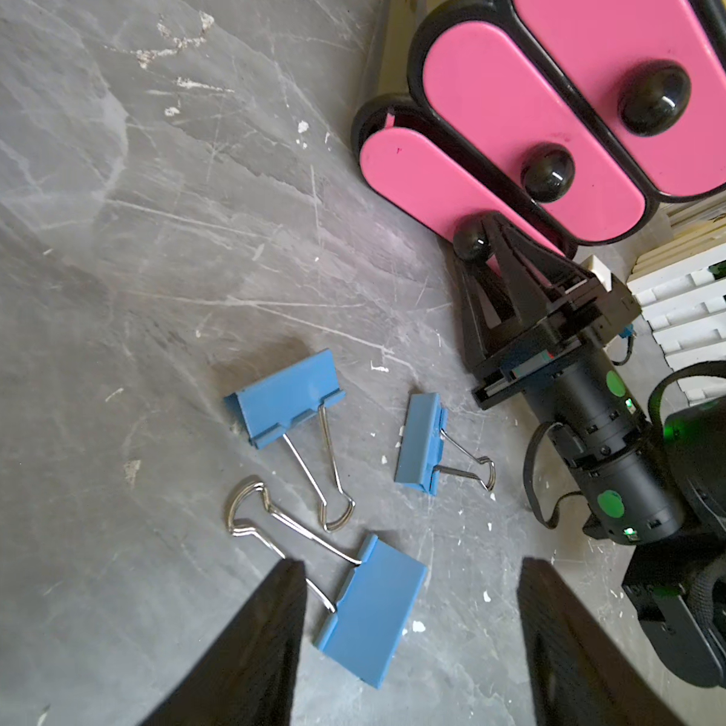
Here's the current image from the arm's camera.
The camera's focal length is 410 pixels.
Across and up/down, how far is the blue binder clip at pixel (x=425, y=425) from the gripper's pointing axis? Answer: right by 1 cm, down by 5 cm
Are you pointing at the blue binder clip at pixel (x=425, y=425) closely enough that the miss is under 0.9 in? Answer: no
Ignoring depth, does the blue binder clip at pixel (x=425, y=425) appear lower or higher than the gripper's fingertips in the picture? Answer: higher
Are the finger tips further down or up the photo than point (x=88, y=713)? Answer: up
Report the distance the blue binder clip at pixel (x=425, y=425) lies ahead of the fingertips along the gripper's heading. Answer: 13 cm
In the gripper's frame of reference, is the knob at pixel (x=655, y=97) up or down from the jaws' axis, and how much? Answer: up by 10 cm
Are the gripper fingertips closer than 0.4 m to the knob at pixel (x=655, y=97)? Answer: yes
